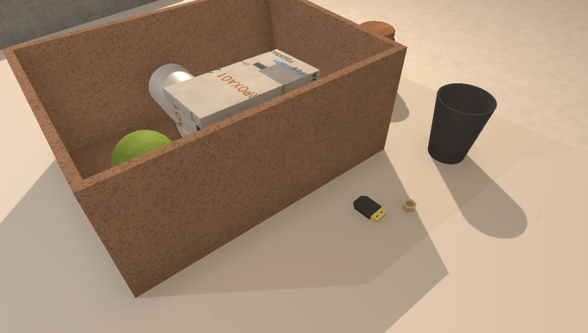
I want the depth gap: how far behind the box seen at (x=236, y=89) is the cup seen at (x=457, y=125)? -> 91 mm
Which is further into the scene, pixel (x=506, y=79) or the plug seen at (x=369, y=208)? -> pixel (x=506, y=79)
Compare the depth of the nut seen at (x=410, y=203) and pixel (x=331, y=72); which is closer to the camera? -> the nut seen at (x=410, y=203)
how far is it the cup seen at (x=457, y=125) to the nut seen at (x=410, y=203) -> 123 mm
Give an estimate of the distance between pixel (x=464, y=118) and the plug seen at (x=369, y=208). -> 173 mm
